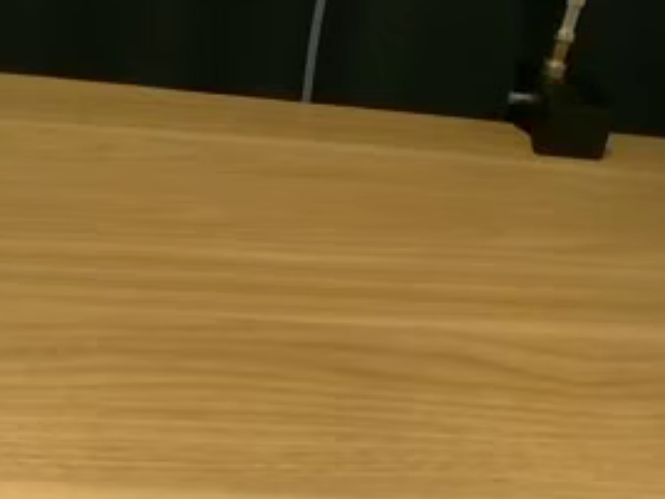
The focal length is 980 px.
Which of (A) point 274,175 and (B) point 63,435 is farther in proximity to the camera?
(A) point 274,175

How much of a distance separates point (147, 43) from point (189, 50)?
0.094ft

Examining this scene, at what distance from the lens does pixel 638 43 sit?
2.337ft

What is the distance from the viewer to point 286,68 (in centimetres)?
67.0

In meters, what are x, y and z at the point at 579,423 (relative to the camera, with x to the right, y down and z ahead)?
(0.095, 0.067, 0.381)

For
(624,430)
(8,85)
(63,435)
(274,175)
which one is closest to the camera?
(63,435)

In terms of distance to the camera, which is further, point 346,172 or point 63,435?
point 346,172

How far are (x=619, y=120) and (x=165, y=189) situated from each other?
394 mm

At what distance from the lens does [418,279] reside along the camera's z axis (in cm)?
45.5

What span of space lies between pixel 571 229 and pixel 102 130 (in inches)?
10.30

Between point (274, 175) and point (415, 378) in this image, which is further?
point (274, 175)

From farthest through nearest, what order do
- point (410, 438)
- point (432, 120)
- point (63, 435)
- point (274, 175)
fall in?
point (432, 120), point (274, 175), point (410, 438), point (63, 435)

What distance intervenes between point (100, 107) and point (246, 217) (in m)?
0.142

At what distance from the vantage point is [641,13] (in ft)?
2.303

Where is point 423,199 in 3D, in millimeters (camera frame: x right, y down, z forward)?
(48, -27, 531)

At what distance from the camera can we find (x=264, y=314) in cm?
40.8

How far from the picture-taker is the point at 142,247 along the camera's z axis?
437mm

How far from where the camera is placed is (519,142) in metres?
0.624

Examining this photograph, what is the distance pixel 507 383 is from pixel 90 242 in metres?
0.192

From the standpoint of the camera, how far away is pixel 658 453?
37.4cm

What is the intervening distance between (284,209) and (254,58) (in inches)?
8.11

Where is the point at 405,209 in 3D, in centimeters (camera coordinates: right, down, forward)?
(3.8, -2.1, 51.5)

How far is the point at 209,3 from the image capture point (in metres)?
0.641
